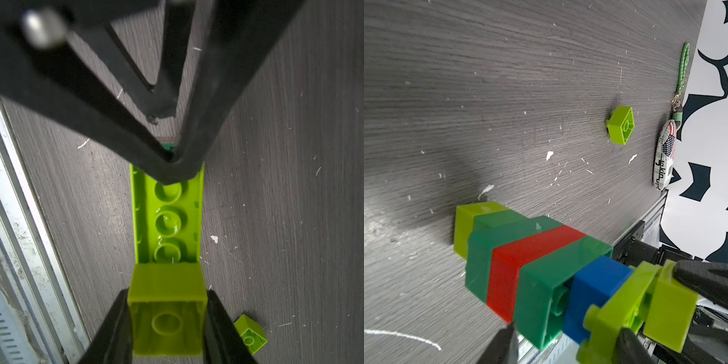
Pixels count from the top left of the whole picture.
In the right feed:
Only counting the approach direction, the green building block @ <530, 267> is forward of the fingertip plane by 2.5 centimeters.
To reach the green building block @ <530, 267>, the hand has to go left.
